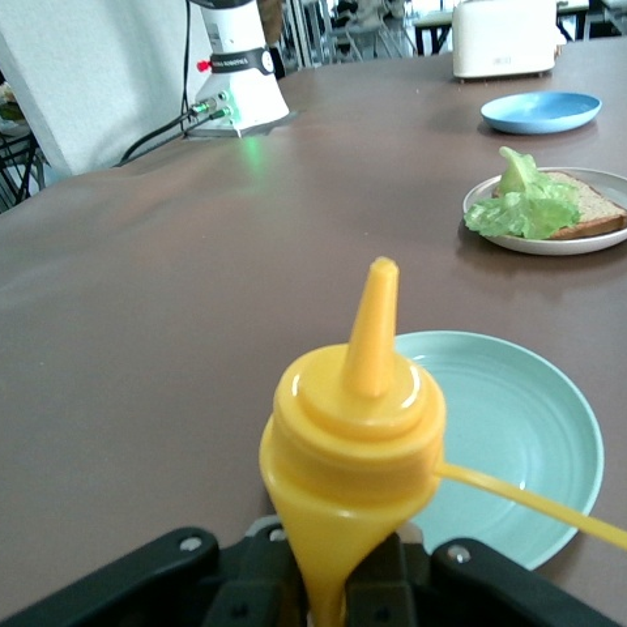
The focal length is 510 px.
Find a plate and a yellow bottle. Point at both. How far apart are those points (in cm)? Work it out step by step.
Plate: pixel (524, 427), depth ≈ 32.6 cm
Yellow bottle: pixel (352, 443), depth ≈ 10.0 cm
Offset across the image ≈ 10.8 cm
Depth offset = 32.6 − 10.0 = 22.6 cm
Distance = √(offset across the image² + depth offset²) = √(10.8² + 22.6²) = 25.0 cm
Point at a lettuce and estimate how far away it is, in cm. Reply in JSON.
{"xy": [534, 205], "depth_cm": 50.3}
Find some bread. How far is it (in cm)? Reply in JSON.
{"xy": [602, 216], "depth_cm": 51.4}
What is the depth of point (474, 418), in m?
0.34
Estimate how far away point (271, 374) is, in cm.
41.2
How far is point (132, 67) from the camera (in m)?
1.11
